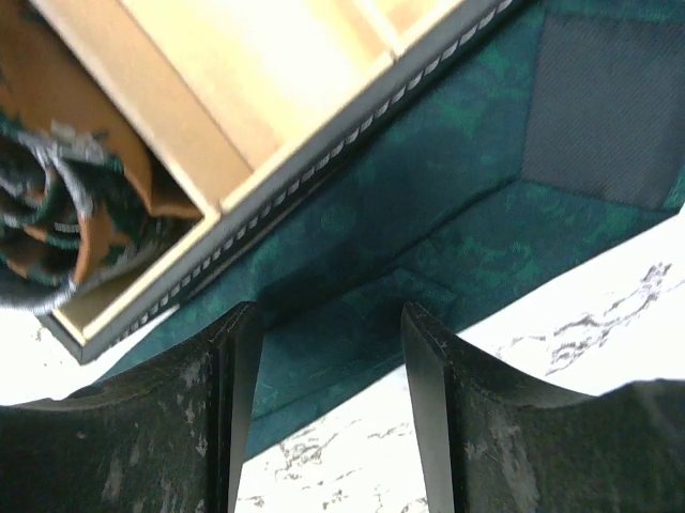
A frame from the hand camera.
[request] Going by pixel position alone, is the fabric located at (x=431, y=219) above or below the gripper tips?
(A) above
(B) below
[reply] A
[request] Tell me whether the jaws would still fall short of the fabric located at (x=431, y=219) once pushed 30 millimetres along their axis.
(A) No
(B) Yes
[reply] A
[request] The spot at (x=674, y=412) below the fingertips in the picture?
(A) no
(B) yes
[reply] B
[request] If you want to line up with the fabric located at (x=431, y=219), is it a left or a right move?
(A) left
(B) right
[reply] B
